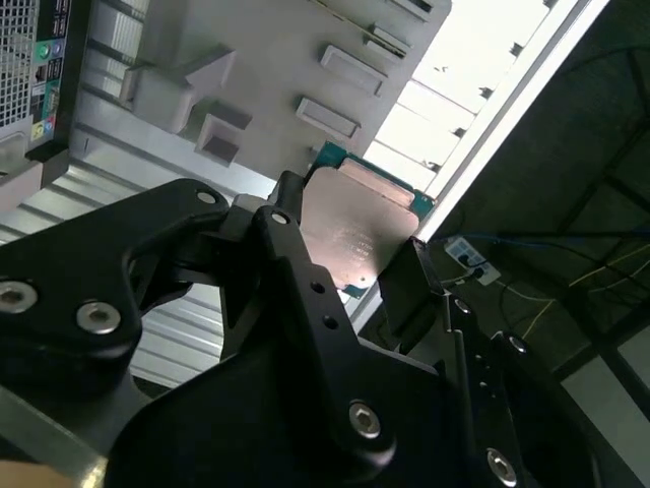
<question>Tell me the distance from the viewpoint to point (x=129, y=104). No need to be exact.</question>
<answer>approximately 14 in</answer>
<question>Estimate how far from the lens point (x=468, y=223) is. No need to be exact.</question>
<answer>approximately 52 in</answer>
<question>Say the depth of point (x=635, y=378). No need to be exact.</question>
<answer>approximately 42 in</answer>
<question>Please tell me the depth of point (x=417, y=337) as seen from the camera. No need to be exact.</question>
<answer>approximately 5 in</answer>
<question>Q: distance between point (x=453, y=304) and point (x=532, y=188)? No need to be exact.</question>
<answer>approximately 52 in</answer>
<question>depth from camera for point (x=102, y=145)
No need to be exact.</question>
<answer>approximately 15 in</answer>
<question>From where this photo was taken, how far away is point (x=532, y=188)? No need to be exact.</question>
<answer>approximately 50 in</answer>
